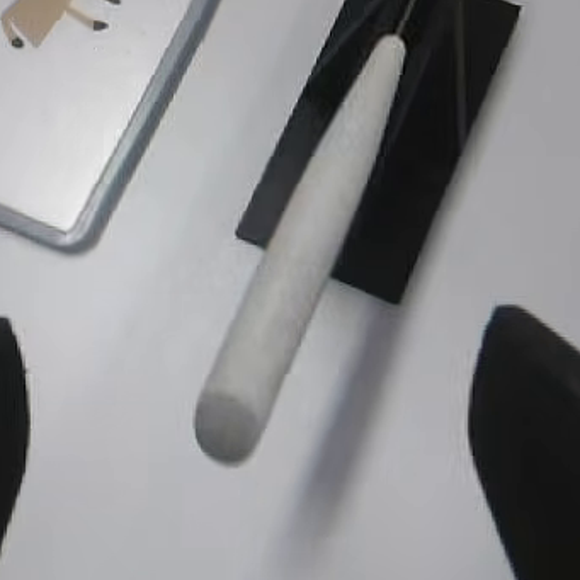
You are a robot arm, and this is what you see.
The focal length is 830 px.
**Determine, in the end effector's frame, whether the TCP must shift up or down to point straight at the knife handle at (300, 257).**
down

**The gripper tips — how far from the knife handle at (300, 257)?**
about 96 mm

